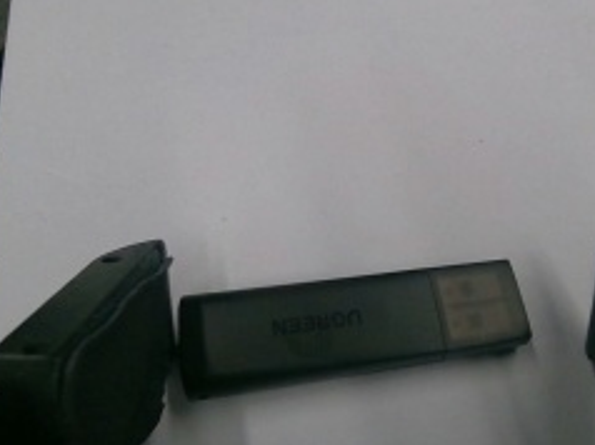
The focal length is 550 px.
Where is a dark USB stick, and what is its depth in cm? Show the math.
Pixel: (353, 326)
Edges: (181, 348), (524, 307)
Size in the image = √((524 − 181)² + (348 − 307)²) = 345 px
Real size ≈ 6.2 cm
Distance from the camera = focal length × real size / size in the image = 550 × 6.2 / 345 = 9.9 cm
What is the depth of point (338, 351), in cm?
9.4
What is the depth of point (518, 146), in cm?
12.2
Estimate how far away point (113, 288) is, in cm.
7.2
